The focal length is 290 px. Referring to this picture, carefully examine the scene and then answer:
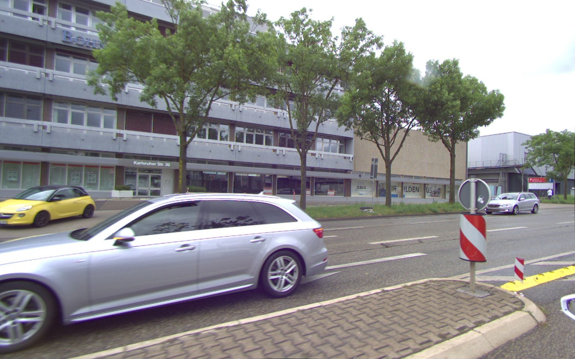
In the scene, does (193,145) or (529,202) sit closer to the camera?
(529,202)

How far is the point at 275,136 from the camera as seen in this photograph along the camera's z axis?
32.8 meters

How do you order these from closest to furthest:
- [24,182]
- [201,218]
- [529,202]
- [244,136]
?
[201,218] < [529,202] < [24,182] < [244,136]

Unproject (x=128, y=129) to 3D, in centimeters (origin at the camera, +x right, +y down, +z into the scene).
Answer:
(-1356, -420, 2475)

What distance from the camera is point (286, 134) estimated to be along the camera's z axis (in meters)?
33.6

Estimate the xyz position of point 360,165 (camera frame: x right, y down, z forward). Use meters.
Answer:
(9.33, -2.05, 38.71)

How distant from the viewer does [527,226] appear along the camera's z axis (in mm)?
11827

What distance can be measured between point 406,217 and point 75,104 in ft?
91.9

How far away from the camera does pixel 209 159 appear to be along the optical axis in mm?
29430

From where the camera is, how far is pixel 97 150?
81.7ft

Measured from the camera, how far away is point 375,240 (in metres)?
8.58

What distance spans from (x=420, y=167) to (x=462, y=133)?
20.3 m

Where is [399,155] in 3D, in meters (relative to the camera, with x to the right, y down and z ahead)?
(15.74, -3.64, 42.24)

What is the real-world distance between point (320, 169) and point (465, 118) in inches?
585

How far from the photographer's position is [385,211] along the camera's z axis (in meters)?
18.6

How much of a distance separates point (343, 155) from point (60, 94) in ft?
95.0

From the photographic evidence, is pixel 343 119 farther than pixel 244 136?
No

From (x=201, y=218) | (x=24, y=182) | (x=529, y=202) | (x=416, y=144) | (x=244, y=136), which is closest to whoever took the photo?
(x=201, y=218)

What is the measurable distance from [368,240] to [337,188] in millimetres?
29886

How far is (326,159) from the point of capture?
34.6 metres

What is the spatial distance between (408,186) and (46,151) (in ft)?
140

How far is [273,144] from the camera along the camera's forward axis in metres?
32.4

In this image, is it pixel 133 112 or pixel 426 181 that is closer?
pixel 133 112
